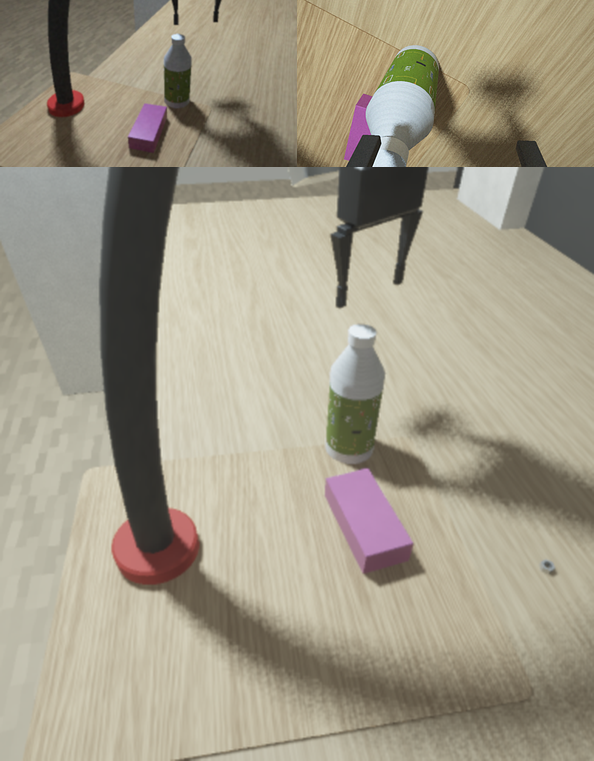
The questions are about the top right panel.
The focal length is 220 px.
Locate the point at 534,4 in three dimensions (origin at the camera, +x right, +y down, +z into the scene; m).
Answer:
(0.110, -0.098, 0.271)

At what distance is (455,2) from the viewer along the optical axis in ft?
0.891

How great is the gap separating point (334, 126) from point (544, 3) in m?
0.366

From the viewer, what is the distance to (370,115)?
19.1cm

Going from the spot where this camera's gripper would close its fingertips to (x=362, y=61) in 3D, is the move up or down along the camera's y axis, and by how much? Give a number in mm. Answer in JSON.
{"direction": "up", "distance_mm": 66}

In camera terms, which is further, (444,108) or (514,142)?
(514,142)

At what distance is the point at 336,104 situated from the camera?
34.5cm

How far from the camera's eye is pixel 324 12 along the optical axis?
0.277 m

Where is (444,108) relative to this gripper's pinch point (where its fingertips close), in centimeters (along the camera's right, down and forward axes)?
(-0.4, 0.5, 21.7)

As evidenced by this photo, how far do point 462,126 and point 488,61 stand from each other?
12.2 cm

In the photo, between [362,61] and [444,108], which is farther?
[444,108]

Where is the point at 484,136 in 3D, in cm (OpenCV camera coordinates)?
(6.7, 9.0, 37.6)

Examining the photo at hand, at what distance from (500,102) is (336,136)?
0.931 feet

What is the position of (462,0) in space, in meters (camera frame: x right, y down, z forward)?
(0.020, -0.103, 0.270)

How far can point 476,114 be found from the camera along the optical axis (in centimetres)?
35.4

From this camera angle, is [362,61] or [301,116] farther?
[301,116]

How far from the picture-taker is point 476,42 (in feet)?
0.969

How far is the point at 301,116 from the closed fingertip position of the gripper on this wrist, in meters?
0.330

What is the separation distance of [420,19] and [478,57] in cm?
9.4

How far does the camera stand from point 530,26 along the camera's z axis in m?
0.284

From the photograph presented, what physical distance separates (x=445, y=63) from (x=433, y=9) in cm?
7.4

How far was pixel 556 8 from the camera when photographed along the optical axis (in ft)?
0.896

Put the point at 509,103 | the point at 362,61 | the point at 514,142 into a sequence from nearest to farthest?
the point at 362,61
the point at 509,103
the point at 514,142

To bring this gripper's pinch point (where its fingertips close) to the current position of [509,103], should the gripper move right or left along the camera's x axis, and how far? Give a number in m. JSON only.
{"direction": "right", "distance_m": 0.098}

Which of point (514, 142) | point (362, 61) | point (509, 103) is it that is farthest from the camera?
point (514, 142)

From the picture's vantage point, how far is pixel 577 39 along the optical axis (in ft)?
0.957

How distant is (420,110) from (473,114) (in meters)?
0.178
